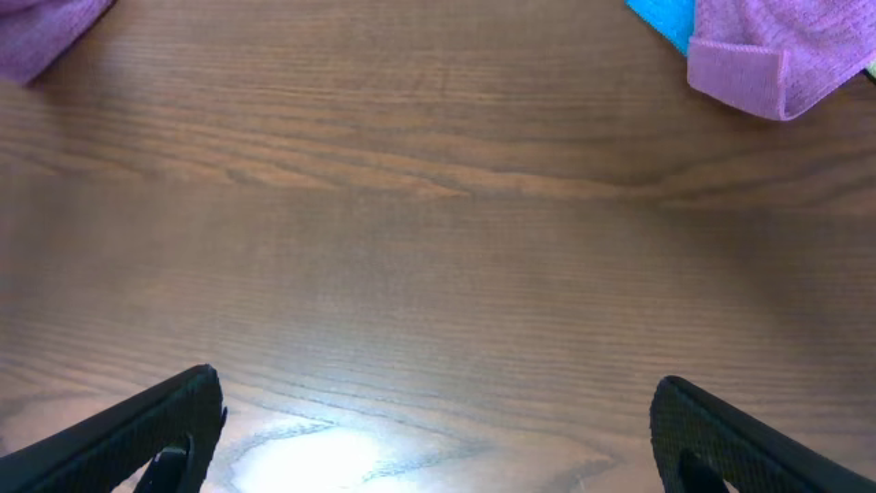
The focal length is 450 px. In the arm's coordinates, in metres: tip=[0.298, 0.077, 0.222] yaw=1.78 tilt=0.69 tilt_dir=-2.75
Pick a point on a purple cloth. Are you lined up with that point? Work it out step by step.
Purple cloth: at (776, 52)
Where the gripper would land, going straight down: (481, 371)
Gap right in the picture ≈ 0.205 m
Gap up in the picture ≈ 0.212 m
Picture right, in the arm's axes = (cos(yaw), sin(yaw)) = (cos(1.78), sin(1.78)) = (-0.208, 0.978)
Picture up, in the arm's axes = (-sin(yaw), cos(yaw)) = (-0.978, -0.208)
Move = gap right × picture right + gap up × picture up = 0.205 × (-0.208, 0.978) + 0.212 × (-0.978, -0.208) = (-0.250, 0.156) m
Target = tip + move = (0.298, 0.077) + (-0.250, 0.156) = (0.048, 0.233) m
Distance to move = √((-0.250)² + 0.156²) = 0.295 m
Lined up (within 0.02 m)? 0.295 ≥ 0.02, so no
